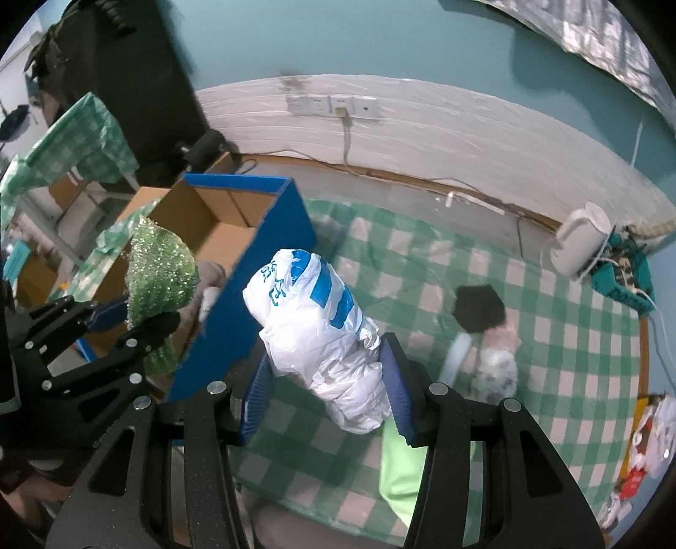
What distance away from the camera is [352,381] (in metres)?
0.095

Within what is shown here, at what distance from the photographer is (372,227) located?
35.2 centimetres

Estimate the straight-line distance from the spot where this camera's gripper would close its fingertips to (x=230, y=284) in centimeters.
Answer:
12.1

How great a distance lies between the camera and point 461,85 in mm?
511

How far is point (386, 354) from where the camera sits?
9.7cm

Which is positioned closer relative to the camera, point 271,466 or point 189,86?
point 271,466

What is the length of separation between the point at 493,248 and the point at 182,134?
1225 millimetres

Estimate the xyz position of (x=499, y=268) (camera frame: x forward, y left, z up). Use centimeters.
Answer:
(30.0, -23.5, 0.6)

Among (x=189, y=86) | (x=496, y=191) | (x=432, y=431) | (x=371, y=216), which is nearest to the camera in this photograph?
(x=432, y=431)

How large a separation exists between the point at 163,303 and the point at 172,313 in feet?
0.048

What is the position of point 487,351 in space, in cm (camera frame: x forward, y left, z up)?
(23.9, -17.7, -8.6)

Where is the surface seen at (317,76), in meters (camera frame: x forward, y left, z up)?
(0.672, 0.032, 0.640)

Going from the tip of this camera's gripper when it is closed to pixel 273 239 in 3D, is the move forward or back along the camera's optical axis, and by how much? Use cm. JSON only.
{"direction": "forward", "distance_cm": 13.0}

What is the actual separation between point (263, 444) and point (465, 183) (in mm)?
938

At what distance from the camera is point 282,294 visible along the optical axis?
98mm

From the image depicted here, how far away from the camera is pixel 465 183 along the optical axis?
79.0 cm

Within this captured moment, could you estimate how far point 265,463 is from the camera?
0.219 metres

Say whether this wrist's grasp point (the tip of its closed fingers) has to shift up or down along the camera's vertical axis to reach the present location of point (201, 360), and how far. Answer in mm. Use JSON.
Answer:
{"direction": "down", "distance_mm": 38}

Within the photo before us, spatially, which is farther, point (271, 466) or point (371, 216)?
point (371, 216)

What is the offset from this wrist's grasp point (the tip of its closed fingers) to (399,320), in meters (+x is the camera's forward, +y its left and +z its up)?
(0.168, -0.085, -0.019)

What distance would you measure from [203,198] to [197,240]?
0.074 m

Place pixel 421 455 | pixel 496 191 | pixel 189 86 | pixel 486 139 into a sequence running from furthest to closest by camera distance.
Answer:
pixel 189 86 > pixel 496 191 > pixel 486 139 > pixel 421 455

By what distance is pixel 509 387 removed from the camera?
8.09 inches

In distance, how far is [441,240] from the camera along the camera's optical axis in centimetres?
32.7

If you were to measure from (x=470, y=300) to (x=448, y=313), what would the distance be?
0.040m

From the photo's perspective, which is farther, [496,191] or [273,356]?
[496,191]

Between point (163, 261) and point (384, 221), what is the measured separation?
0.965 feet
